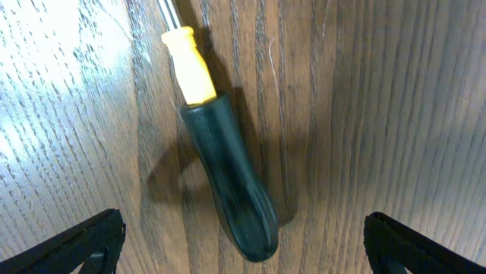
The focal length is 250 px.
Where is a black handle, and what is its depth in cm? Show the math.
Pixel: (245, 210)
Edges: (212, 188), (254, 171)
Span in pixels = sqrt((254 - 212)**2 + (188 - 171)**2) = 45 px
Real span ~ 1.8 cm
Depth = focal length * real span / span in pixels = 250 * 1.8 / 45 = 10.0 cm
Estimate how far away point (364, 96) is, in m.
0.104
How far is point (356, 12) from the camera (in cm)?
9.1
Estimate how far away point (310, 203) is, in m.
0.123
